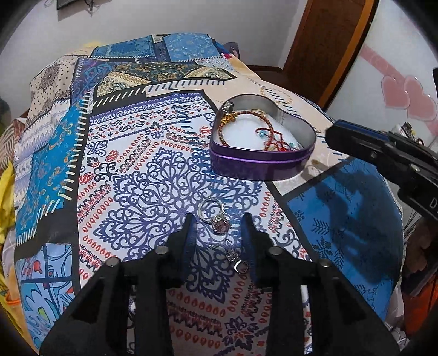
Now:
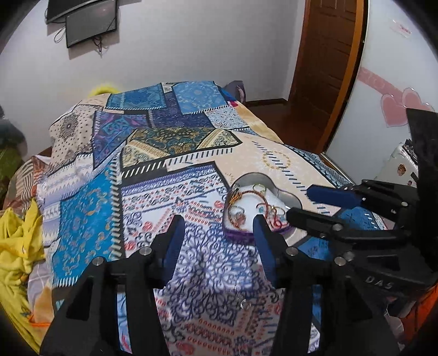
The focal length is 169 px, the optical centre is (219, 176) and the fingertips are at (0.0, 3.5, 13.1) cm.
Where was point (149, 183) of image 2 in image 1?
[122, 109]
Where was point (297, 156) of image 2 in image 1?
[299, 98]
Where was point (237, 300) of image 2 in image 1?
[229, 259]
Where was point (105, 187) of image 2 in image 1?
[72, 118]
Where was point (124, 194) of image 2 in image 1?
[93, 123]
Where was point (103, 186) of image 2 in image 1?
[70, 117]
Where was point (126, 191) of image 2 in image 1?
[95, 119]
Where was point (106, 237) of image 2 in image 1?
[61, 170]
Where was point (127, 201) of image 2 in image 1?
[95, 130]
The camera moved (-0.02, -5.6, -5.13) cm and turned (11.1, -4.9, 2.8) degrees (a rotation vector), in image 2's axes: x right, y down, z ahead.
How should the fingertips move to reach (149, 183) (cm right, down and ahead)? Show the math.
In image 1: (122, 109)
Lens distortion: too large to triangulate
Depth ≈ 26.0 cm
Right of the camera ≈ -11.5 cm
Down from the camera ≈ 1.1 cm
Offset = (right, down, depth) − fingertips = (-11.5, 1.1, 26.0) − (0.0, 3.5, 13.1) = (-11.5, -2.4, 12.9) cm
Between the fingers? no
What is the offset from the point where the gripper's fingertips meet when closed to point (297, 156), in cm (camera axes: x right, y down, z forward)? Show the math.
In image 1: (299, 98)
Lens distortion: too large to triangulate
Depth ≈ 31.1 cm
Right of the camera ≈ 15.8 cm
Down from the camera ≈ -4.1 cm
Offset = (right, down, depth) − fingertips = (15.8, -4.1, 31.1) − (0.0, 3.5, 13.1) = (15.8, -7.6, 18.0) cm
Between the fingers? no
